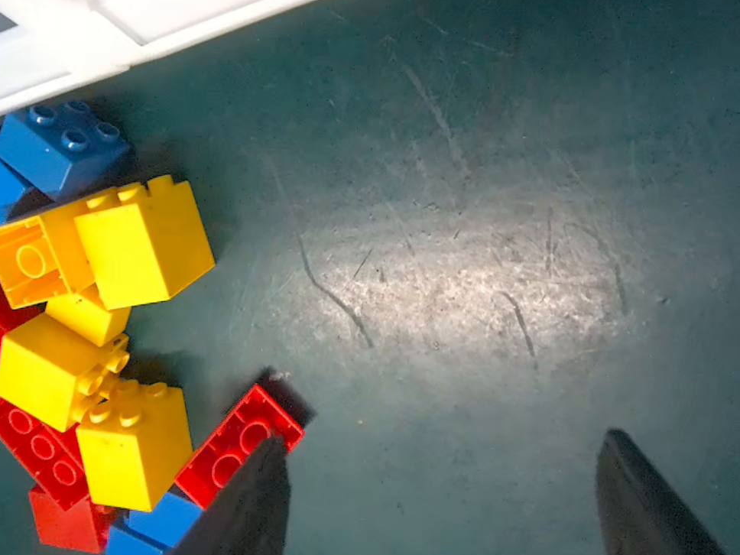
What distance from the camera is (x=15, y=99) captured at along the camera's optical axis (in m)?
0.20

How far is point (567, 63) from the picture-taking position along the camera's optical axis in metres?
0.17

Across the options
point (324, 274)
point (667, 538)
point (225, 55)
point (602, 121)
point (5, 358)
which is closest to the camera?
point (667, 538)

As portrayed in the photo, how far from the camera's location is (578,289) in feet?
0.66

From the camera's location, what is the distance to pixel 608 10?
159 millimetres

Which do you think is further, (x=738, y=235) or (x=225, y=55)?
(x=225, y=55)

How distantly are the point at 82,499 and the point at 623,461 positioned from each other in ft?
0.96

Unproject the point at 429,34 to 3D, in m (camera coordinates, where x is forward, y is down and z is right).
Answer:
(0.180, -0.086, 0.022)

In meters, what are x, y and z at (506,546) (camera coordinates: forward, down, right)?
(0.260, 0.115, 0.066)

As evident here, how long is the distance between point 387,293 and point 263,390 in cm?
8.1

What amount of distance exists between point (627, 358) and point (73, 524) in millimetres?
295

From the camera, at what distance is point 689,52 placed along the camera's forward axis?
0.16 meters

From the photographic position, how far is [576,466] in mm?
232

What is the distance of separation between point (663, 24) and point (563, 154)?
54 millimetres

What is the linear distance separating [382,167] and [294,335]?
88 mm

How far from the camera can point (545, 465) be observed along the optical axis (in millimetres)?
237

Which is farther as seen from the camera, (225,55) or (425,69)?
(225,55)

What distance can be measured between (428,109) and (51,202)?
0.17 m

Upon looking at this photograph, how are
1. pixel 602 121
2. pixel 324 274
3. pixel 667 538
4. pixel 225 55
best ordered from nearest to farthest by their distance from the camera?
pixel 667 538, pixel 602 121, pixel 225 55, pixel 324 274

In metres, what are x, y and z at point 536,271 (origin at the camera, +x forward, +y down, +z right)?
(0.204, -0.003, 0.068)

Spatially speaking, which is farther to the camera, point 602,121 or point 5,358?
point 5,358

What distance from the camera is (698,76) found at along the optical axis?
159mm

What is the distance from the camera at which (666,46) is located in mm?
158
